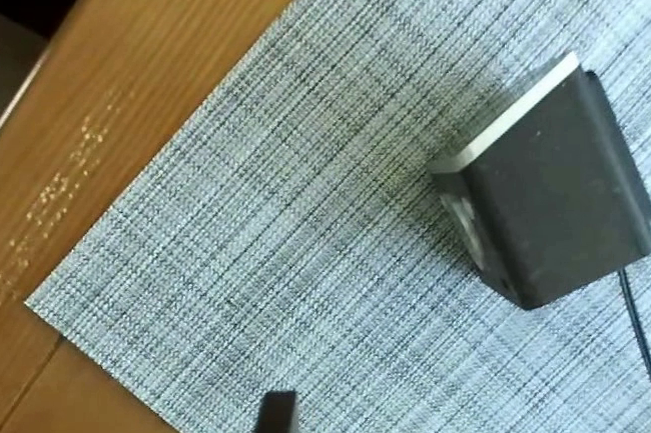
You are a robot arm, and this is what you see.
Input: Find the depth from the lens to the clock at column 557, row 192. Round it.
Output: Approximately 28 centimeters
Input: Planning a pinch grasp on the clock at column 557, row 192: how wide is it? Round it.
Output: Approximately 7 centimeters
